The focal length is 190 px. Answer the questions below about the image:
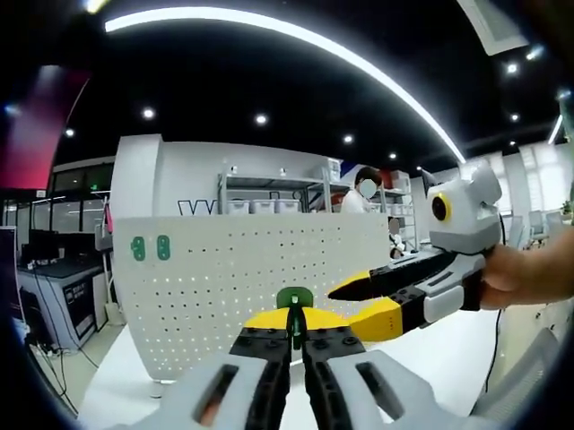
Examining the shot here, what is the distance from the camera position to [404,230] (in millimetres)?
4078

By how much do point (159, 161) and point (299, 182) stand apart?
6.988ft

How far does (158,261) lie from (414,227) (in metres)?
5.11

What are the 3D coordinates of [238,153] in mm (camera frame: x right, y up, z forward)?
(-871, 1068, 2865)

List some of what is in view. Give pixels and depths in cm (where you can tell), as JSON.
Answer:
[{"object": "green hook assembly", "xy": [293, 302], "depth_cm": 11.7}, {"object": "white table", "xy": [448, 358]}, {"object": "white perforated mounting plate", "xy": [242, 278], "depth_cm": 34.3}]

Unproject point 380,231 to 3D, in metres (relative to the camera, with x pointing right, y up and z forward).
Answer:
(0.270, -0.037, 0.532)

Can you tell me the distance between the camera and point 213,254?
32.3 cm

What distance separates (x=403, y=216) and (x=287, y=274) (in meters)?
4.34

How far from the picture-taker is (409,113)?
248.8 cm

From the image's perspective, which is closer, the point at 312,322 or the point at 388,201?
the point at 312,322

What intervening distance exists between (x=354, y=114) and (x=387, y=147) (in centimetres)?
150.1

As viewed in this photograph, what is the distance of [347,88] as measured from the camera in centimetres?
209.5

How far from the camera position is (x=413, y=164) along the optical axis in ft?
14.60

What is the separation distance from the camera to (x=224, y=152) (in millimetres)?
2762

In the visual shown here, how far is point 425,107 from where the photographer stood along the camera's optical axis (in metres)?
1.75

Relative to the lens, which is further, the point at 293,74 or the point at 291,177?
the point at 291,177

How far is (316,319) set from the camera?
8.6 centimetres

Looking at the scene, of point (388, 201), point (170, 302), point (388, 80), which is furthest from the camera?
point (388, 201)
